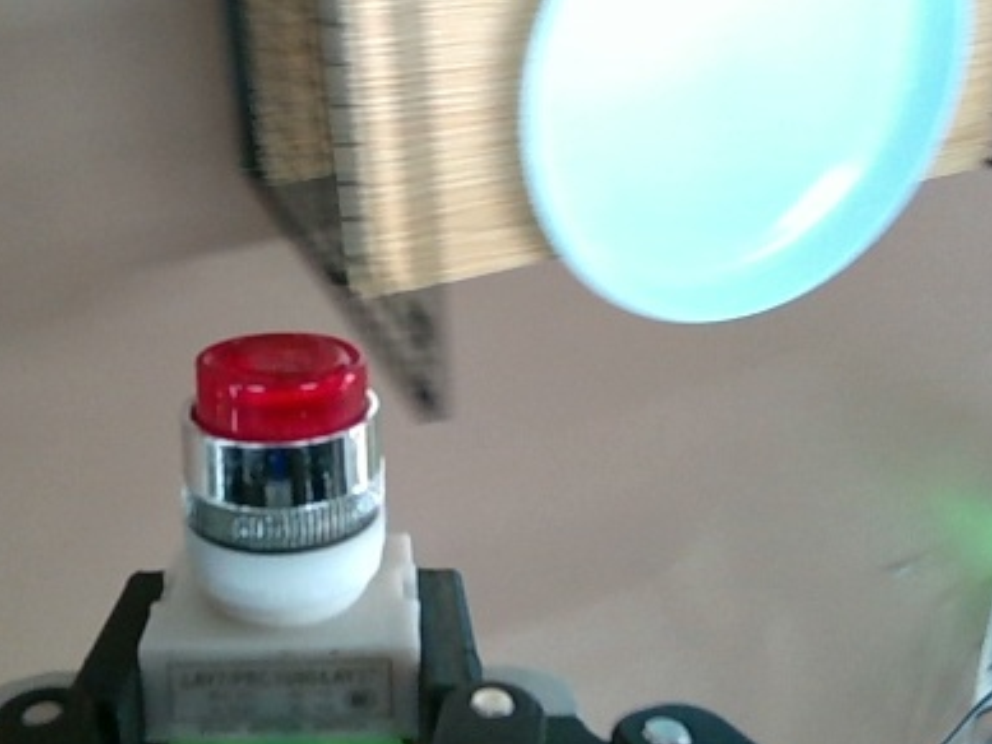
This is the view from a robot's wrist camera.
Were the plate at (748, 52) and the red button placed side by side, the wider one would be the plate.
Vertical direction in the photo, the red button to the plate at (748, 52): up.
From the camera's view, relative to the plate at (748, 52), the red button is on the left.
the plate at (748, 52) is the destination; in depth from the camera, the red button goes farther
